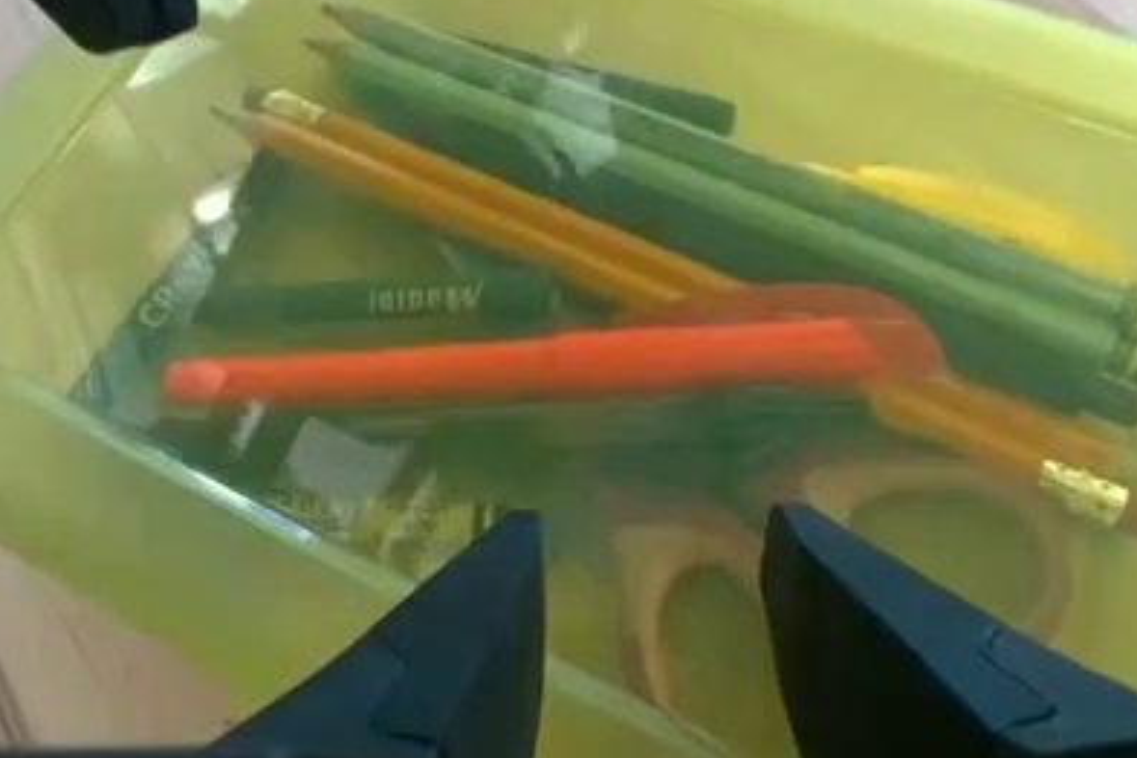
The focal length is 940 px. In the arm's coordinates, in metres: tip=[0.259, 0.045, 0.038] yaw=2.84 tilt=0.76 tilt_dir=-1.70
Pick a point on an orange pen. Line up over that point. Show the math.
Orange pen: at (554, 360)
Spot straight below the gripper: (685, 612)
Offset right in the picture ≈ -0.021 m
Offset up in the picture ≈ 0.045 m
Picture right, in the arm's axes = (cos(yaw), sin(yaw)) = (cos(2.84), sin(2.84)) = (-0.955, 0.297)
Picture up, in the arm's axes = (-sin(yaw), cos(yaw)) = (-0.297, -0.955)
Move = offset right × picture right + offset up × picture up = -0.021 × (-0.955, 0.297) + 0.045 × (-0.297, -0.955) = (0.007, -0.049) m
Target = tip + move = (0.259, 0.045) + (0.007, -0.049) = (0.266, -0.004) m
Distance to move = √(0.007² + (-0.049)²) = 0.049 m
Already lined up (within 0.02 m)? 0.049 ≥ 0.02, so no
